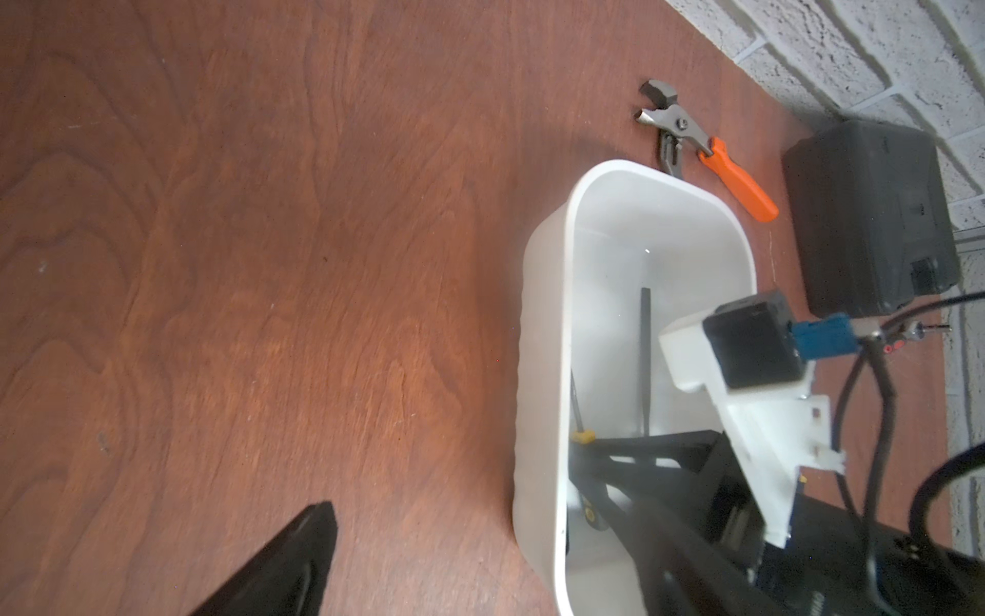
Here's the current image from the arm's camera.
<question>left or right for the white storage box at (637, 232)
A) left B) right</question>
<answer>B) right</answer>
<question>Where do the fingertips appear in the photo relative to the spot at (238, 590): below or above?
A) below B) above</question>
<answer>B) above</answer>
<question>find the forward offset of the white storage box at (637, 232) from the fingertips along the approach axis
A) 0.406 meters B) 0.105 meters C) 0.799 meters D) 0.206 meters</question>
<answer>D) 0.206 meters</answer>
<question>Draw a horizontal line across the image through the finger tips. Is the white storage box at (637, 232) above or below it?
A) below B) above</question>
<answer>B) above</answer>
